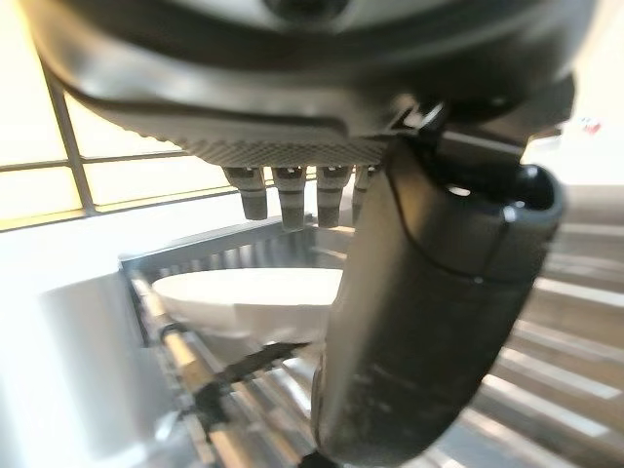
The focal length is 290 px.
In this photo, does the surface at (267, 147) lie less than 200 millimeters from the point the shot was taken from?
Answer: Yes
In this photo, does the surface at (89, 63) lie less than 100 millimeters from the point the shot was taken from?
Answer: Yes
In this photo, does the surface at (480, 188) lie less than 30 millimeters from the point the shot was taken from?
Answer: No
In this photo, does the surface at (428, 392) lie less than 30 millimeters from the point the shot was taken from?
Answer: No
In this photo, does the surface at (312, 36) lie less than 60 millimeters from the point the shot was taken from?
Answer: Yes
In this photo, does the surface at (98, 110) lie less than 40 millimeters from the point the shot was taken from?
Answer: No
